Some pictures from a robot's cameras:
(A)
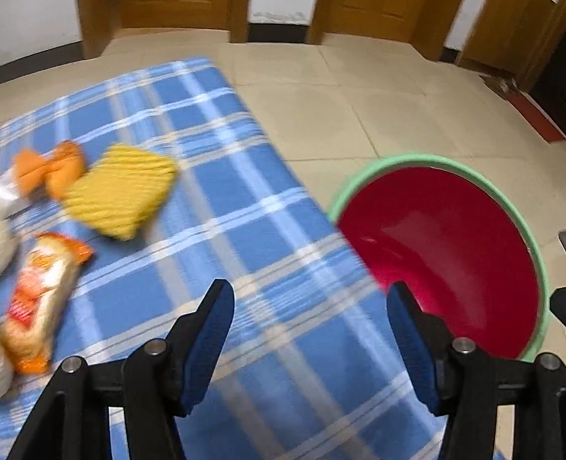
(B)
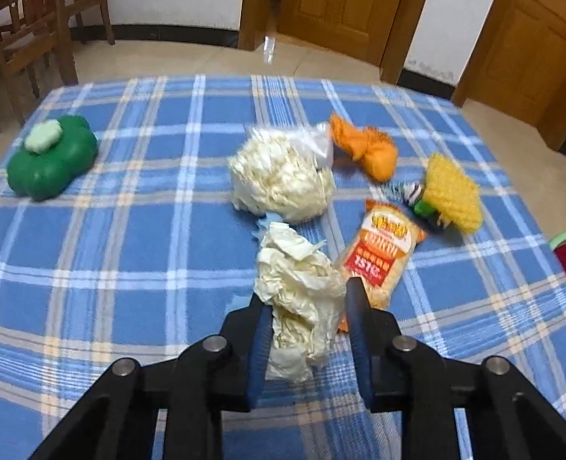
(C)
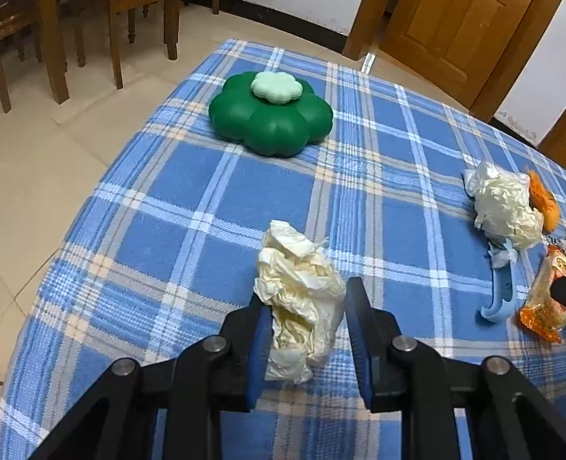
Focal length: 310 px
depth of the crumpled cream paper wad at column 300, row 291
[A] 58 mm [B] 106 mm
[B] 106 mm
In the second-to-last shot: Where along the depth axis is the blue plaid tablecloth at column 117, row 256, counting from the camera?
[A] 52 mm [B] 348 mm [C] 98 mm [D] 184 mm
[D] 184 mm
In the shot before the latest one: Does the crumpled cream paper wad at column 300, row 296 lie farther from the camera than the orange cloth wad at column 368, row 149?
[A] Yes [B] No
[B] No
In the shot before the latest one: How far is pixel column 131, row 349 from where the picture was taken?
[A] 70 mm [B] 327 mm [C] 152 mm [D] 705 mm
[C] 152 mm
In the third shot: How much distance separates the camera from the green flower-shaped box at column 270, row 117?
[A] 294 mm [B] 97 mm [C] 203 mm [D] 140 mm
[C] 203 mm
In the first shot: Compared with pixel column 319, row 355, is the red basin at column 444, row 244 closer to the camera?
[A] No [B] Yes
[A] No
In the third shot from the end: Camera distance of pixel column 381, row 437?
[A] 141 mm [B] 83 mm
[A] 141 mm
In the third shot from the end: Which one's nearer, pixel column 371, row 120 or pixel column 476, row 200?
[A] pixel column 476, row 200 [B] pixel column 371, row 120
[A] pixel column 476, row 200
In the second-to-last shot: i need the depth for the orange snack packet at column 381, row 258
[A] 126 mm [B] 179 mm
[B] 179 mm
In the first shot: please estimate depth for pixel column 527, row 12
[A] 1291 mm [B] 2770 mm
[A] 1291 mm
